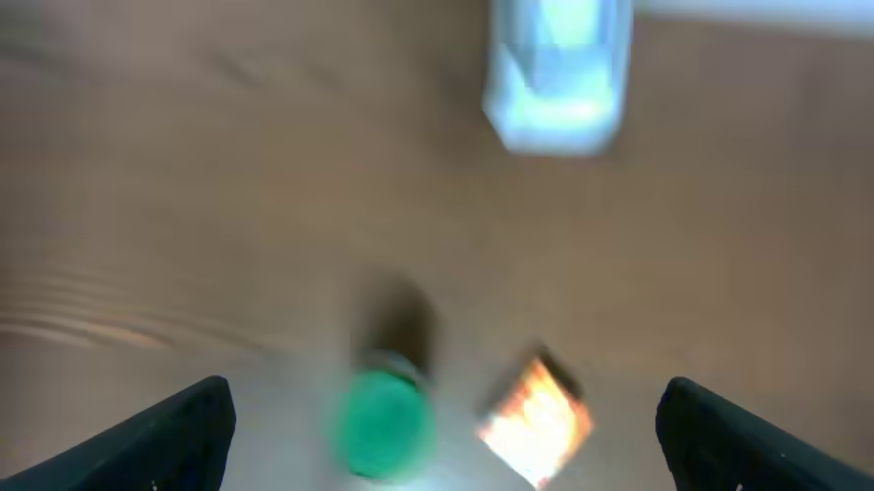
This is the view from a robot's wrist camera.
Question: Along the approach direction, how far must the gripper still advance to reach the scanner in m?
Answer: Still 0.285 m.

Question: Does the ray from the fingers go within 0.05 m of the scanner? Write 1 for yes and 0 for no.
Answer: 0

